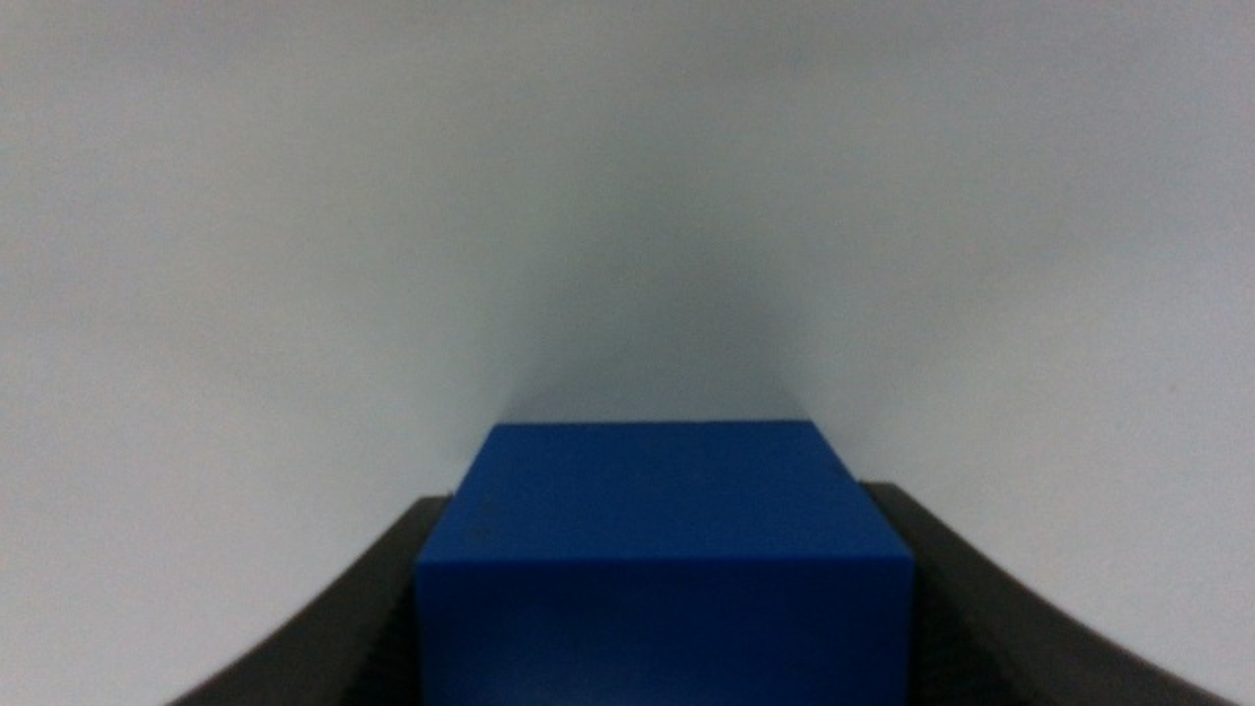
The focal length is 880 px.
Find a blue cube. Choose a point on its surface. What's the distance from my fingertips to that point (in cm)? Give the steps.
Where the fingertips would meet: pixel (669, 596), depth ≈ 11.9 cm
Blue cube: pixel (663, 569), depth ≈ 9.6 cm
Ahead = object depth - fingertip depth = 9.6 - 11.9 = -2.3 cm
Right of the fingertips ≈ -0.2 cm
Down from the fingertips ≈ -0.9 cm
Total distance = √(ahead² + right² + down²) = √((-2.3)² + (-0.2)² + (-0.9)²) = 2.5 cm
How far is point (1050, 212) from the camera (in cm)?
13.1
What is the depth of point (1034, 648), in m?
0.09
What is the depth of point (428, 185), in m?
0.13
